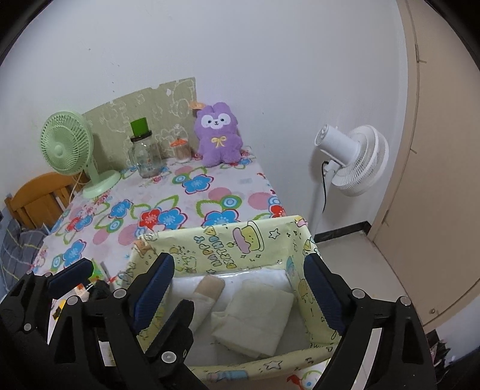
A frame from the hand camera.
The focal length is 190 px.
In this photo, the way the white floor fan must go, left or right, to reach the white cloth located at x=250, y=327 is left.
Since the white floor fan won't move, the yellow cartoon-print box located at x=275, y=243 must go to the right in the image to meet it.
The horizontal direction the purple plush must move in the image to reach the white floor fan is right.
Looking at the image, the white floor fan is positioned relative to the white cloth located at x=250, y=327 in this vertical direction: up.
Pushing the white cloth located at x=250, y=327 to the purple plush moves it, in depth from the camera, farther
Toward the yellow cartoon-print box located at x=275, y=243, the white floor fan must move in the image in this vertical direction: down.
